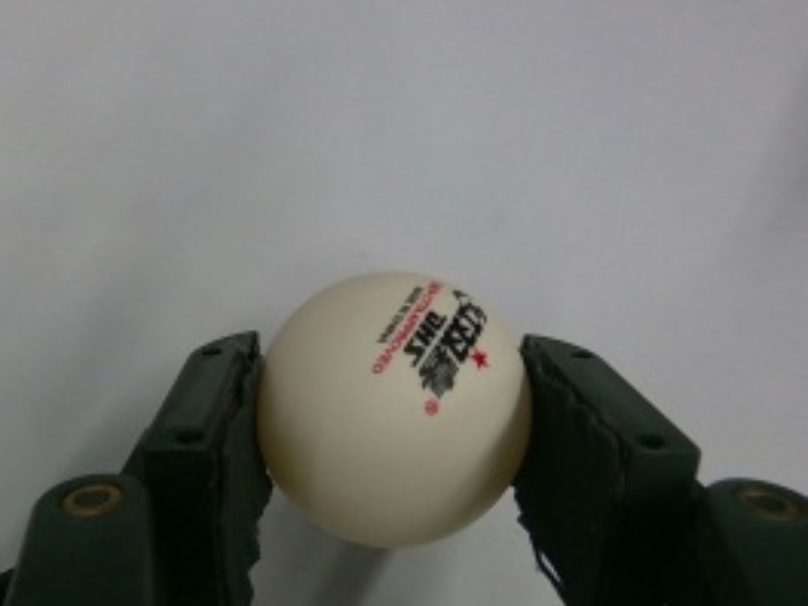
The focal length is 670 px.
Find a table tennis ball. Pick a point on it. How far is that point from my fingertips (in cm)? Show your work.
Where the fingertips would meet: at (387, 405), depth ~ 11.2 cm
Table tennis ball: at (393, 414), depth ~ 7.3 cm
Forward = object depth - fingertip depth = 7.3 - 11.2 = -3.9 cm
Right of the fingertips ~ -0.3 cm
Down from the fingertips ~ -0.1 cm
Straight-line distance = sqrt(forward**2 + right**2 + down**2) = sqrt((-3.9)**2 + (-0.3)**2 + (-0.1)**2) = 3.9 cm
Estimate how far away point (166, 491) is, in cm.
6.7
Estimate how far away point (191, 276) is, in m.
0.139
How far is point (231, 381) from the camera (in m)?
0.081
